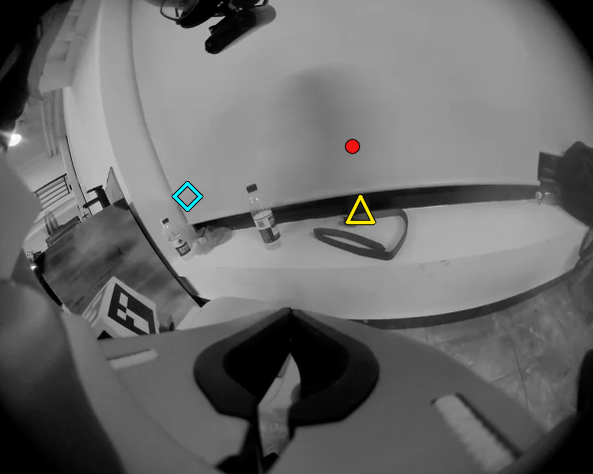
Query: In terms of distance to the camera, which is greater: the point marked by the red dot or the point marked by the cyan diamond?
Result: The point marked by the cyan diamond.
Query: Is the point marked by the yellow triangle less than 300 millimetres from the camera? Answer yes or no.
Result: No.
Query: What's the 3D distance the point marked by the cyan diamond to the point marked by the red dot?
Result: 780 millimetres.
